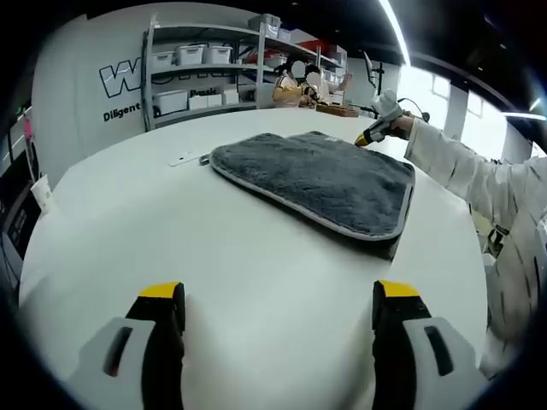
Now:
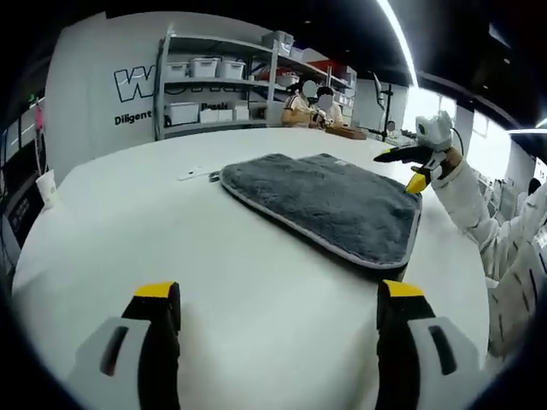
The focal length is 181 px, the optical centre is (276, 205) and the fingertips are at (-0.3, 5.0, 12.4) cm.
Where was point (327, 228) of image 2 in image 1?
[317, 202]
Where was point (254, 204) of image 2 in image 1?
[243, 183]
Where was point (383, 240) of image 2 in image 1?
[374, 212]
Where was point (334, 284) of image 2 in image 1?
[328, 259]
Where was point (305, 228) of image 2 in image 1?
[294, 203]
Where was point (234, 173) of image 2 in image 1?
[223, 155]
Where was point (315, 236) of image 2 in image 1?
[304, 209]
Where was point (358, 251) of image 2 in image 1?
[349, 223]
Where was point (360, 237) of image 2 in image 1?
[350, 209]
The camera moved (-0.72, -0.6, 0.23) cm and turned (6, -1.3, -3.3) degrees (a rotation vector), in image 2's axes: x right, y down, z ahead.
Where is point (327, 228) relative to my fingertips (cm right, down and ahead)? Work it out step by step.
Match in image 1: (317, 202)
Lens distortion: small
Without the rotation = (317, 202) rotated by (-6, 1.3, 3.3) degrees = (321, 224)
Disparity in x = 321 - 327 = -6 px, too small to triangulate
Depth: about 19.5 cm
Right of the camera: about 5.7 cm
Down from the camera: about 2.7 cm
From the fingertips = (right, down, depth) - fingertips = (5.7, 2.7, 19.5) - (-0.3, 5.0, 12.4) = (6.0, -2.3, 7.1) cm
Between the fingers? no
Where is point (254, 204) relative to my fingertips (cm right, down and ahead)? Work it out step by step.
Match in image 1: (243, 183)
Lens distortion: small
Without the rotation = (243, 183) rotated by (-6, 1.3, 3.3) degrees = (248, 200)
Disparity in x = 248 - 254 = -6 px, too small to triangulate
Depth: about 24.5 cm
Right of the camera = (x - centre x) * depth / focal length = (254 - 276) * 24.5 / 181 = -3.0 cm
Down from the camera = (y - centre y) * depth / focal length = (204 - 205) * 24.5 / 181 = -0.1 cm
From the fingertips = (right, down, depth) - fingertips = (-3.0, -0.1, 24.5) - (-0.3, 5.0, 12.4) = (-2.7, -5.1, 12.1) cm
Between the fingers? no
